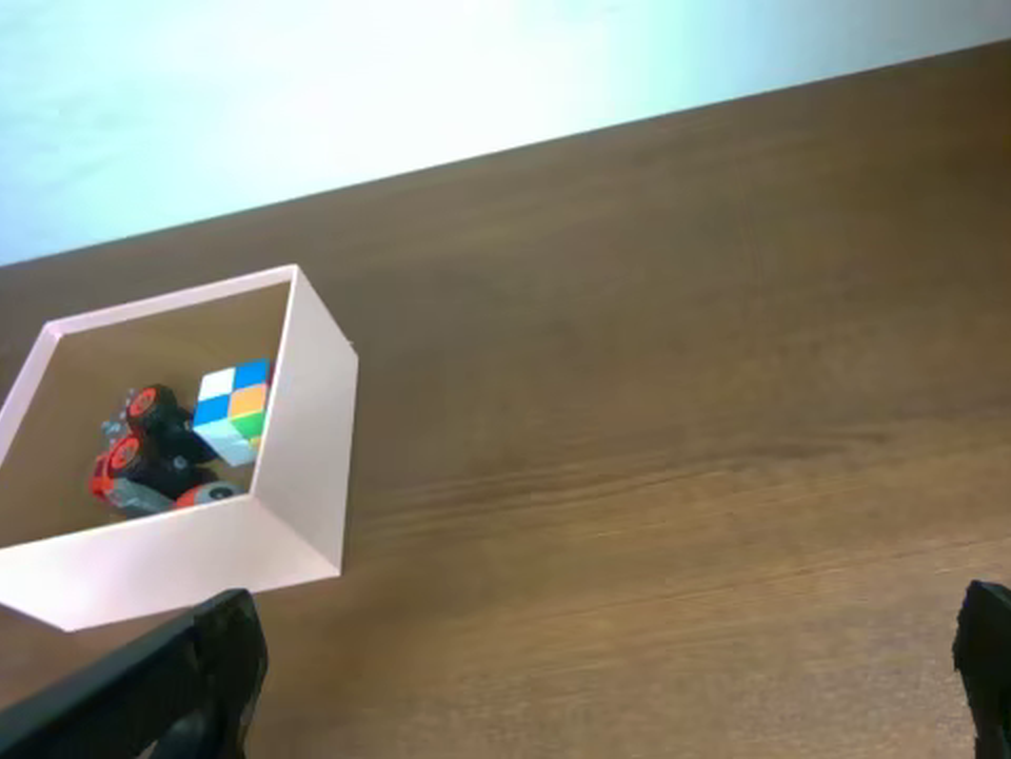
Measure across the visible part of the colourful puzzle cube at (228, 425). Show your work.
Actual size ~ 6.6 cm
Endpoints: (224, 459), (235, 367)
Size in the image = sqrt((235 - 224)**2 + (459 - 367)**2) = 93 px
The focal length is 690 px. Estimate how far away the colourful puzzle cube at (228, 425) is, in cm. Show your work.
Depth = focal length * actual size / size in the image = 690 * 6.6 / 93 = 49.0 cm
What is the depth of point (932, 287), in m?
0.499
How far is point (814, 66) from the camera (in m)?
0.684
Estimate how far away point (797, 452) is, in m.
0.433
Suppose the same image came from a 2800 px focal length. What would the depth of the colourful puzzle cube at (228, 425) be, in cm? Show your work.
Depth = focal length * actual size / size in the image = 2800 * 6.6 / 93 = 198.7 cm
